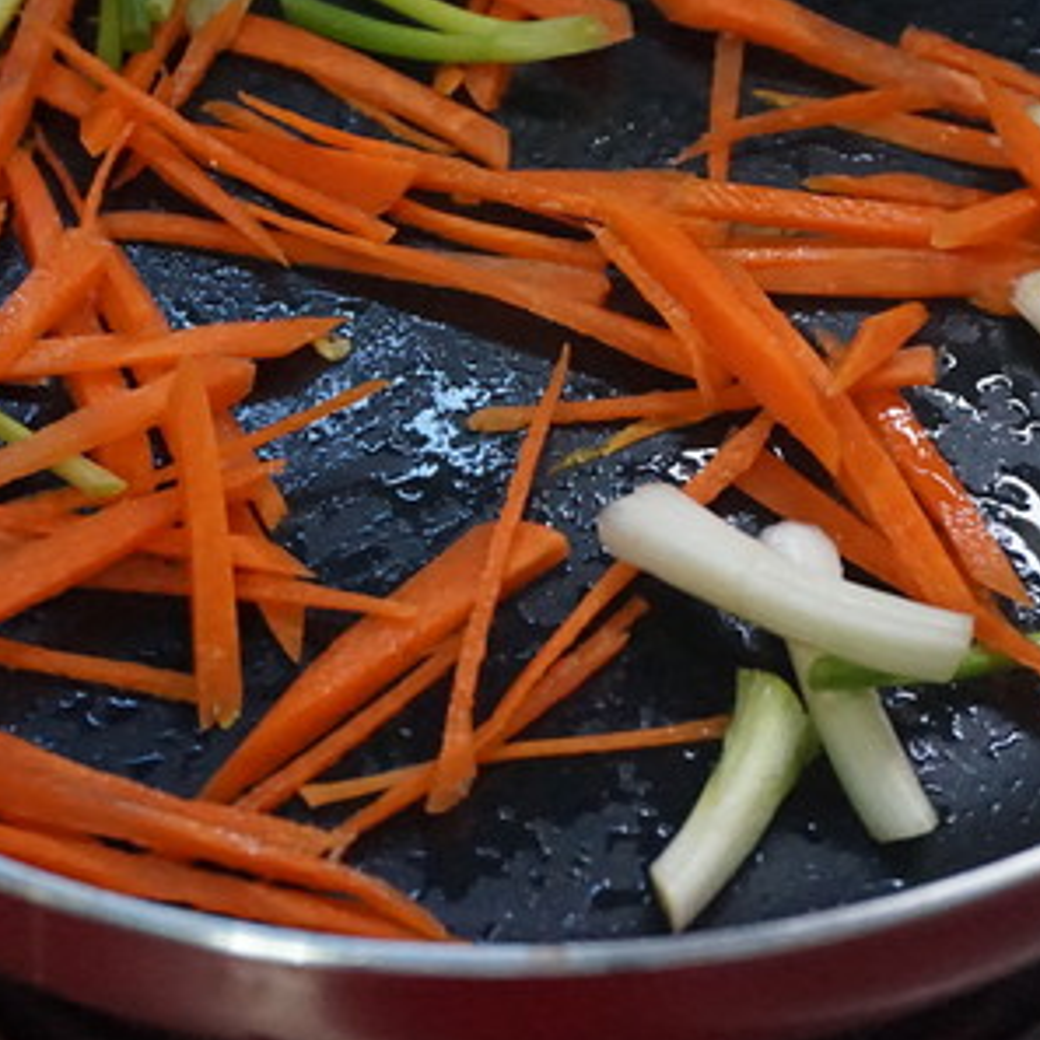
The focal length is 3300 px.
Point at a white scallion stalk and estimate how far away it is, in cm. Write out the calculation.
Pixel: (779, 586)
Edge pixels: (600, 512), (957, 663)
Size in pixels = √((957 − 600)² + (663 − 512)²) = 388 px
Real size ≈ 4.6 cm
Depth = focal length × real size / size in pixels = 3300 × 4.6 / 388 = 39.1 cm
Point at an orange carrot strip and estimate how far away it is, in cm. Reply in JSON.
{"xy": [96, 803], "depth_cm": 36.8}
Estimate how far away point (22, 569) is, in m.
0.393
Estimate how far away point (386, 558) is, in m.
0.407
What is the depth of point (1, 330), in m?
0.414
